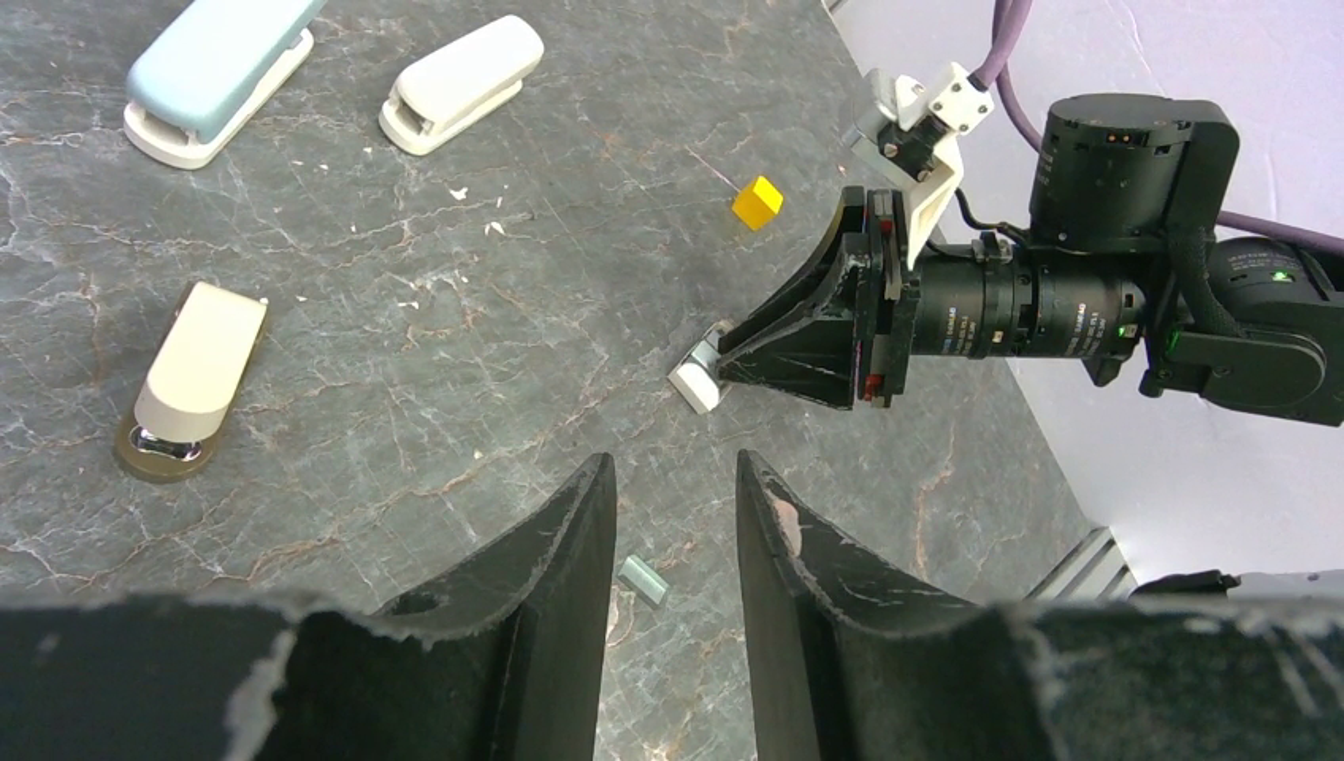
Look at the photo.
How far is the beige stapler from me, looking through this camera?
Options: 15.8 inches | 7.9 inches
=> 7.9 inches
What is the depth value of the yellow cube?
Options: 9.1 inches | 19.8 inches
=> 19.8 inches
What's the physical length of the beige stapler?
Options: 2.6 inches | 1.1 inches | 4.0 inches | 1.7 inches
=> 2.6 inches
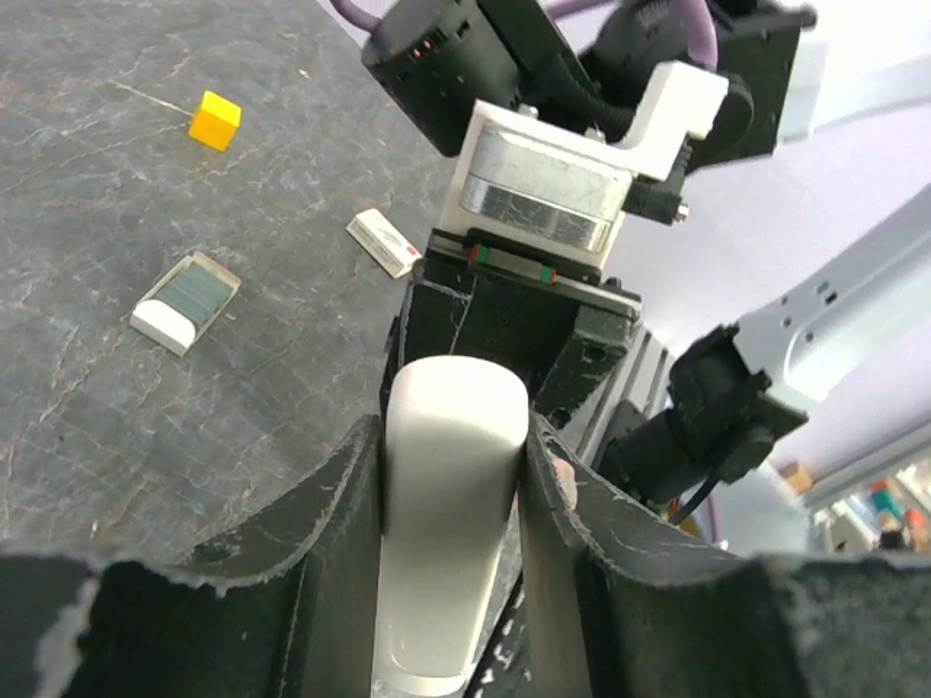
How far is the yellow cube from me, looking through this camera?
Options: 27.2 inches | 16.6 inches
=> 16.6 inches
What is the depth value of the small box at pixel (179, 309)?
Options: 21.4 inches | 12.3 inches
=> 12.3 inches
